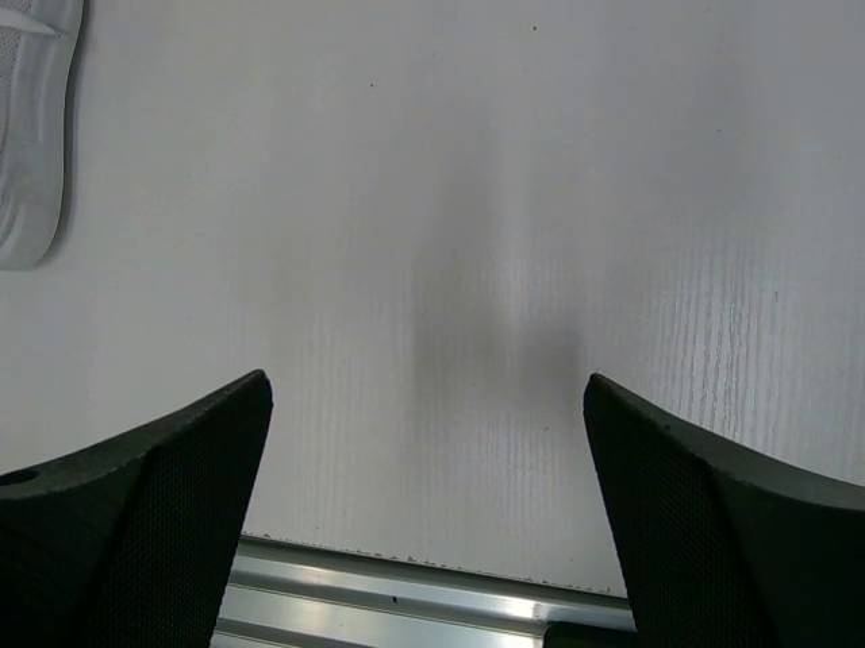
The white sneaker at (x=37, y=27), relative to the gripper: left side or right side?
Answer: Left.
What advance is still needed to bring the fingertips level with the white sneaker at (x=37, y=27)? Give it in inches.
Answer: 9.8 in.
